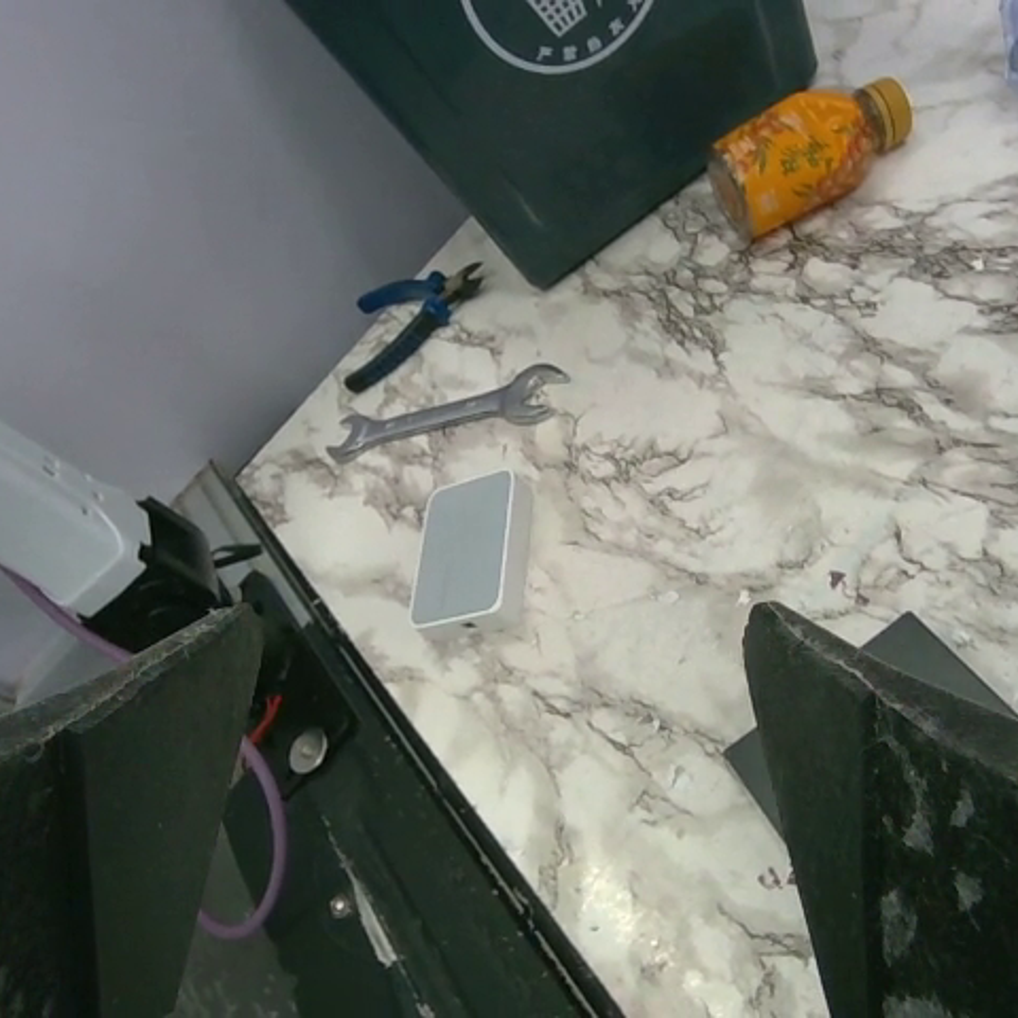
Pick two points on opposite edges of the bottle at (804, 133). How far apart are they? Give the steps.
Physical size ≈ 6.9 cm
Edge pixels: (787, 97), (837, 198)
Size in the image = √((837 − 787)² + (198 − 97)²) = 113 px
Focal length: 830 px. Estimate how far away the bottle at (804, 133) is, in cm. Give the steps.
Depth = focal length × physical size / size in the image = 830 × 6.9 / 113 = 50.7 cm
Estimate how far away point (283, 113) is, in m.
0.69
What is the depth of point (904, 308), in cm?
45.6
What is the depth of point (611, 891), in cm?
37.8
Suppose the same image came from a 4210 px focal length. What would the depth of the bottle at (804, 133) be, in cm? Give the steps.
Depth = focal length × physical size / size in the image = 4210 × 6.9 / 113 = 257.1 cm
